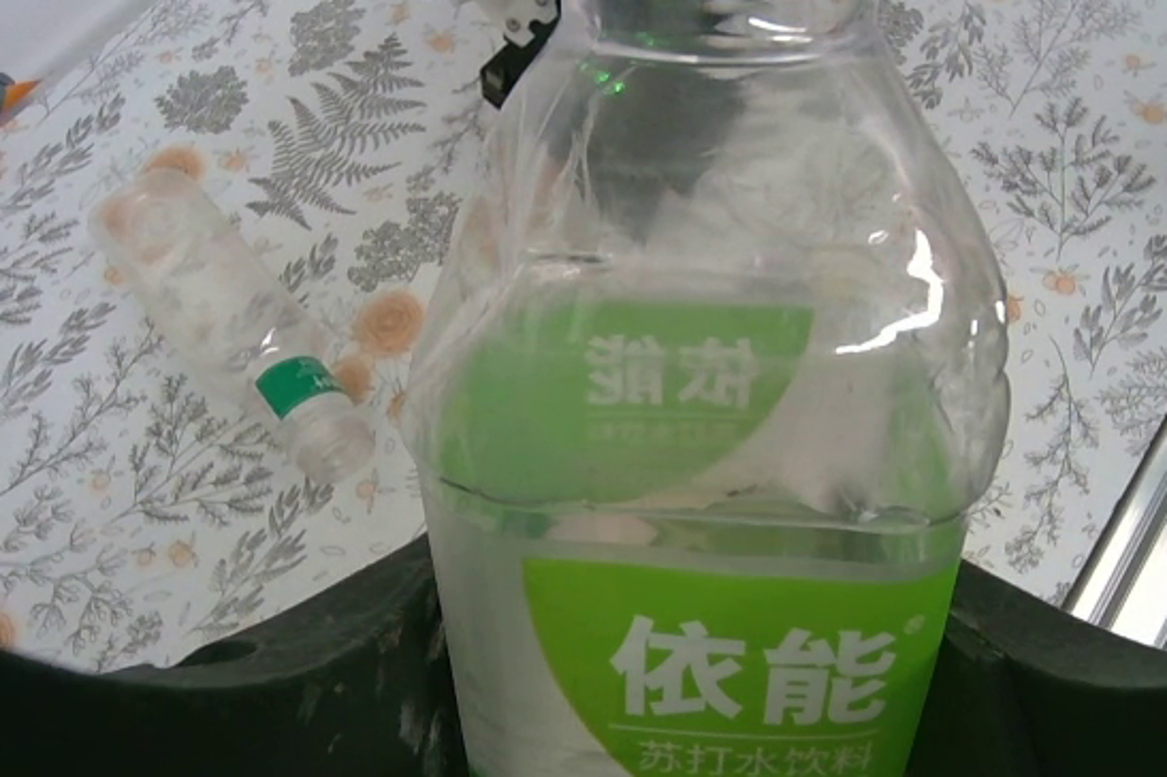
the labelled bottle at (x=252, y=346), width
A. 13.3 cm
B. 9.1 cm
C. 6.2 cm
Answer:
C
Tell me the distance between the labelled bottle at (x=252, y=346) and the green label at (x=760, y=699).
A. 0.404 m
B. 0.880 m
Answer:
A
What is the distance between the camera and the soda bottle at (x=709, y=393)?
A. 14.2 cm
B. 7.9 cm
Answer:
B
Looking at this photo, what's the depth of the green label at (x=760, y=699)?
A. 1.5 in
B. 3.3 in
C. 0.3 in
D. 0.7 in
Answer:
B
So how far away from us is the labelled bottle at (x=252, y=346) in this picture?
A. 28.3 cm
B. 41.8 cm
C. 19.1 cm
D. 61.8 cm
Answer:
B
